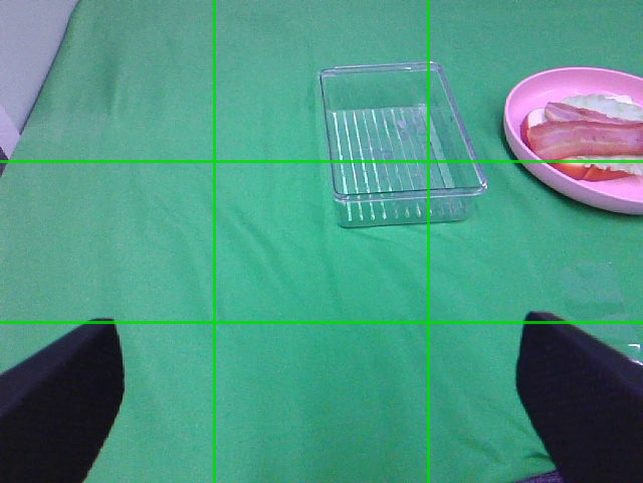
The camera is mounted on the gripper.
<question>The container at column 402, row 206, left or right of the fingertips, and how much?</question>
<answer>right 8.2 cm</answer>
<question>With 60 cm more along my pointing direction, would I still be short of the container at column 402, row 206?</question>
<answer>no</answer>
